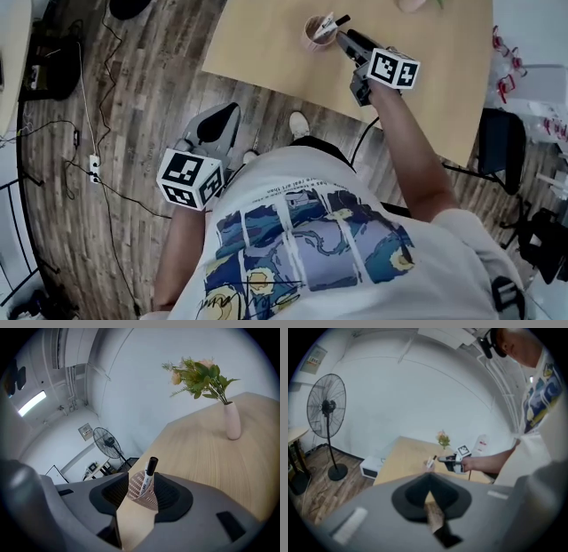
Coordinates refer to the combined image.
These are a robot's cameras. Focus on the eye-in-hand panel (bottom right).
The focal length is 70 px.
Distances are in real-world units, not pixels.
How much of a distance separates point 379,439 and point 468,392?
2.018 m

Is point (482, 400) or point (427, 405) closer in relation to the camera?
point (427, 405)

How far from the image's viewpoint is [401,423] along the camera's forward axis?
3.381 feet

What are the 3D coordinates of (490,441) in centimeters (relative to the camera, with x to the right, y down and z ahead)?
(197.4, 6.9, 166.6)

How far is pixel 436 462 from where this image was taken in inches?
24.24

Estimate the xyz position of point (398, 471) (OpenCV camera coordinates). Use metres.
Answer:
(-0.186, 0.200, 0.374)

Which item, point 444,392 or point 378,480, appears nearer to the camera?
point 378,480

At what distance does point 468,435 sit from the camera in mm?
1441

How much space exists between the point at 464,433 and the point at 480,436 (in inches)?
23.74

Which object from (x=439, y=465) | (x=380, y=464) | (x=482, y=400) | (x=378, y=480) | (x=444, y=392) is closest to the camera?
(x=378, y=480)

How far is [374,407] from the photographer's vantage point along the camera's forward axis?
0.839 meters

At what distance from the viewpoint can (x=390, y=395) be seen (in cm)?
85.5

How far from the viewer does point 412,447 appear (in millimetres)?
807

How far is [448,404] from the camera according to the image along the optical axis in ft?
3.697

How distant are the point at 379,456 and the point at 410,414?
3.189ft

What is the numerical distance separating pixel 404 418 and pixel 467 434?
138.8 cm

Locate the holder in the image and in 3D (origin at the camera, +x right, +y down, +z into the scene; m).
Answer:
[429, 464], at (0.007, 0.160, 0.408)

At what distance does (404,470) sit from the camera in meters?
0.399
